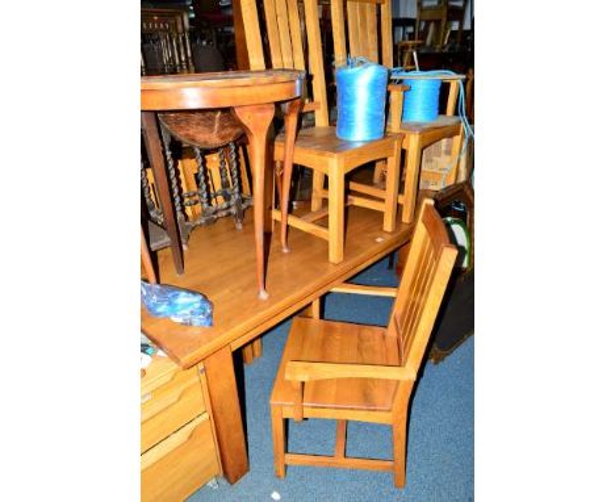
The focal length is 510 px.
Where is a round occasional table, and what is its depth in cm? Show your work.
Pixel: (254, 122)
Edge pixels: (220, 72), (262, 298)
Size in the image = √((262 - 220)² + (298 - 72)²) = 230 px
Real size ≈ 61.8 cm
Depth = focal length × real size / size in the image = 510 × 61.8 / 230 = 137.0 cm
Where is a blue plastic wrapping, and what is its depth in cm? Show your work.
Pixel: (176, 304)
Edge pixels: (141, 292), (212, 316)
Size in the image = √((212 - 141)² + (316 - 292)²) = 75 px
Real size ≈ 22.8 cm
Depth = focal length × real size / size in the image = 510 × 22.8 / 75 = 155.0 cm
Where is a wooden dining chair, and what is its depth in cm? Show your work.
Pixel: (364, 360)
Edge pixels: (283, 476), (446, 231)
Size in the image = √((446 - 283)² + (476 - 231)²) = 294 px
Real size ≈ 87.6 cm
Depth = focal length × real size / size in the image = 510 × 87.6 / 294 = 152.0 cm
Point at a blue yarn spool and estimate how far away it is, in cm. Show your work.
Pixel: (362, 100)
Edge pixels: (359, 139), (363, 58)
Size in the image = √((363 - 359)² + (139 - 58)²) = 81 px
Real size ≈ 29.2 cm
Depth = focal length × real size / size in the image = 510 × 29.2 / 81 = 183.9 cm
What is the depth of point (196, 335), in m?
1.488
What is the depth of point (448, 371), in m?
2.197
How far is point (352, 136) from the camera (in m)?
1.892
